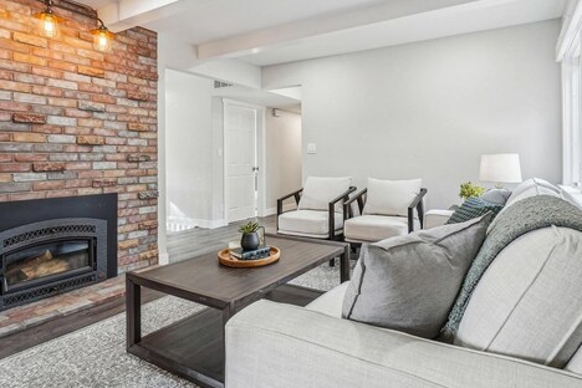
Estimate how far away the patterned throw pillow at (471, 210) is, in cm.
195.2
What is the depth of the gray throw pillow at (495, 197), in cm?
218.6
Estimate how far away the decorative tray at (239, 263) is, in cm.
210.4
